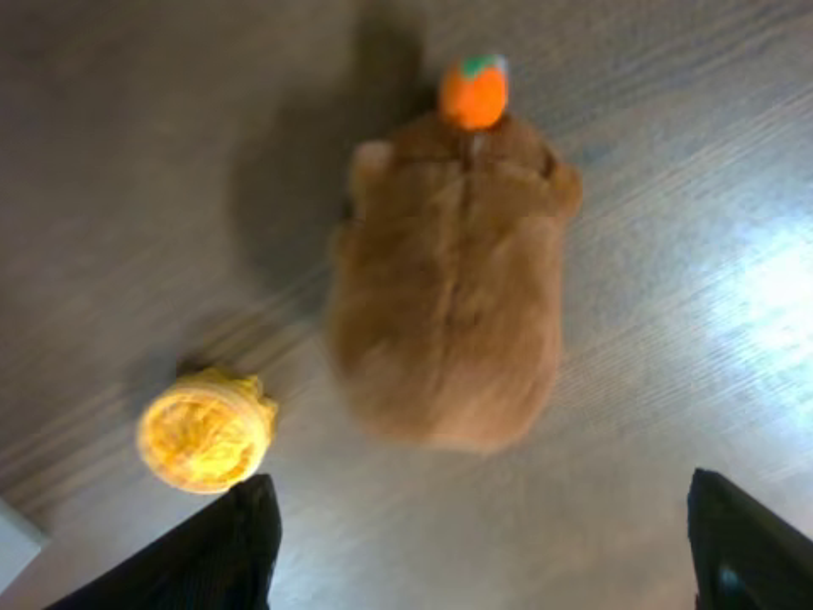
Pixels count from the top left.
How far does the arm still need to advance before the fingertips are even with the brown plush located at (x=449, y=243)? In millimeters, please.
72

If I want the jaws centered on the brown plush located at (x=449, y=243) vertically in the wrist view, how far up or down do I go? In millimeters, please. Positive means up.
23

Exercise: find the lateral displacement from the fingertips to the brown plush located at (x=449, y=243). In millimeters, please. Count right as positive.
-6

